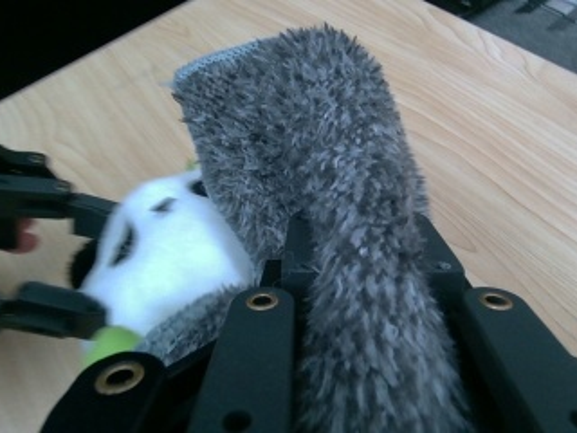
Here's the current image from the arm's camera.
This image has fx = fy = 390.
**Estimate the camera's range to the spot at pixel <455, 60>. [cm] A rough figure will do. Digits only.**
33

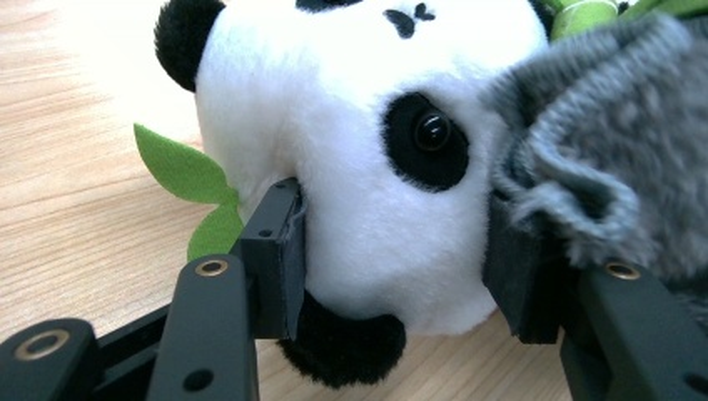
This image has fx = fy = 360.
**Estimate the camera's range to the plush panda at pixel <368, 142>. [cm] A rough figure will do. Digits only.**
9

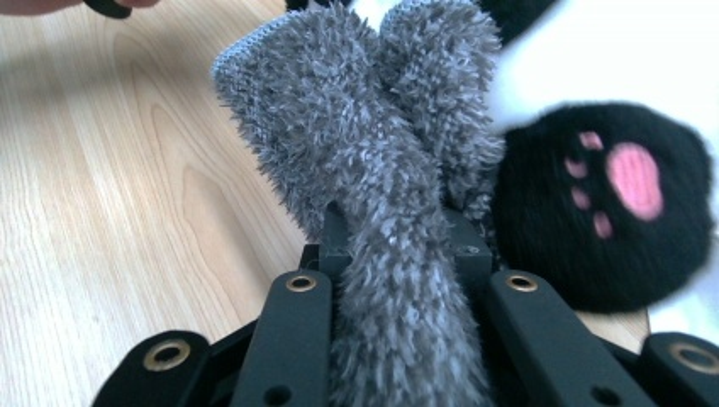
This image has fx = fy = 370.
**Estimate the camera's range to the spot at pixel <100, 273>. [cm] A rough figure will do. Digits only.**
17

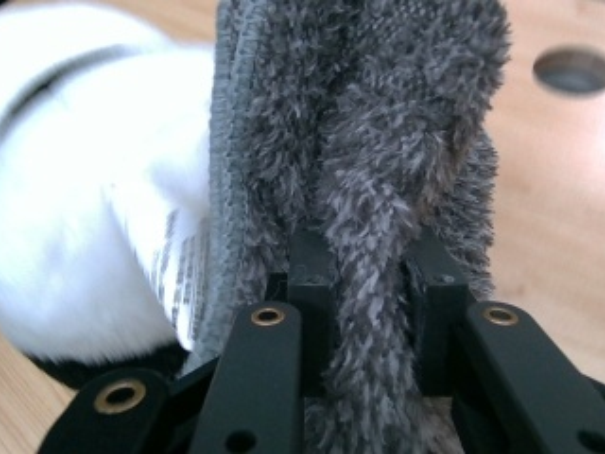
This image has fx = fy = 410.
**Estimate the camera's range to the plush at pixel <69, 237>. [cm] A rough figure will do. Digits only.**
13

